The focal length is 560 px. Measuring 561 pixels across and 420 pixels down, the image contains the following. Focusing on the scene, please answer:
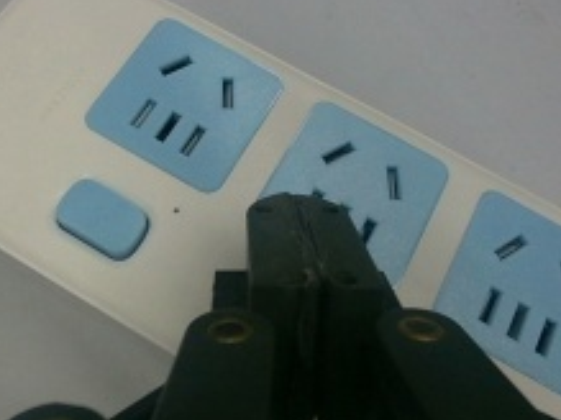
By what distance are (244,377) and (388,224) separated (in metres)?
0.065

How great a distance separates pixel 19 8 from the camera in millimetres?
127

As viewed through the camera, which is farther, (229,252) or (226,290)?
(229,252)

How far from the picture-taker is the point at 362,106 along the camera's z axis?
0.423ft

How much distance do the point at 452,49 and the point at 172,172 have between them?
0.103 m

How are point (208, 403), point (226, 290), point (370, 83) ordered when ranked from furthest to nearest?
point (370, 83), point (226, 290), point (208, 403)

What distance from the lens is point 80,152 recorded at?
116 millimetres

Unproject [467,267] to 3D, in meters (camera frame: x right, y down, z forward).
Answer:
(0.039, 0.012, 0.119)

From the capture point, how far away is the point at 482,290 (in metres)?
0.118

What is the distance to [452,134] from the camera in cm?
16.4

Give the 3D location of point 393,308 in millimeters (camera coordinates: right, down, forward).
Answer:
(15, 14, 78)

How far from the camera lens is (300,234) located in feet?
0.292

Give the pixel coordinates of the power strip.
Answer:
(21,57)

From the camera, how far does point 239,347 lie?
67 millimetres

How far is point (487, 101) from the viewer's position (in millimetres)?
169

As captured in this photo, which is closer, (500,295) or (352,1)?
(500,295)

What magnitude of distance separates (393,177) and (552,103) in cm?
7.9

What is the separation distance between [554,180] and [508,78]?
0.034 meters
